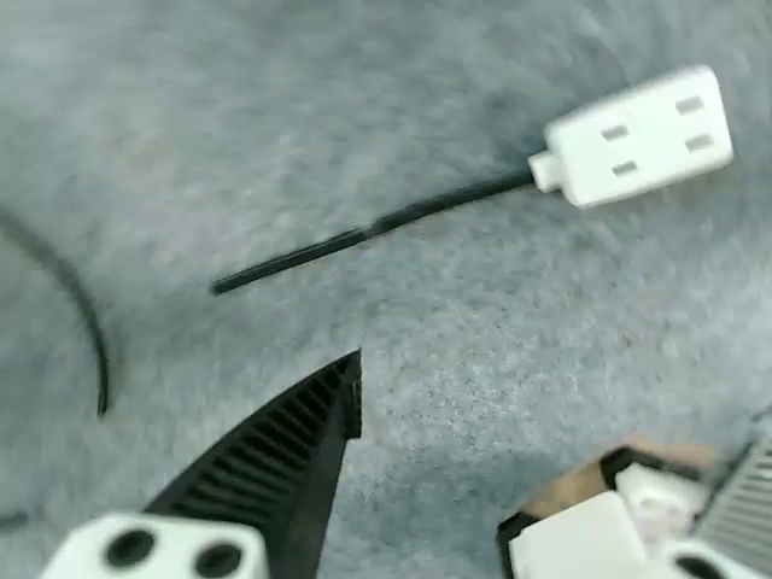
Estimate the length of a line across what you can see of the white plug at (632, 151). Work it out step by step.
Real span ≈ 3.1 cm
Opposite edges: (614, 96), (645, 191)
Span in the image = √((645 − 614)² + (191 − 96)²) = 100 px
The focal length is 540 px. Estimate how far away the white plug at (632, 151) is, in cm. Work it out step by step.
Distance = focal length × real span ÷ span in the image = 540 × 3.1 ÷ 100 = 16.7 cm
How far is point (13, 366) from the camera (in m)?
0.240
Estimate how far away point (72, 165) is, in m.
0.212
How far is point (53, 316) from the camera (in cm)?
23.1
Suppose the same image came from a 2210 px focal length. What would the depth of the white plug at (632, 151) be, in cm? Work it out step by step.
Distance = focal length × real span ÷ span in the image = 2210 × 3.1 ÷ 100 = 68.5 cm
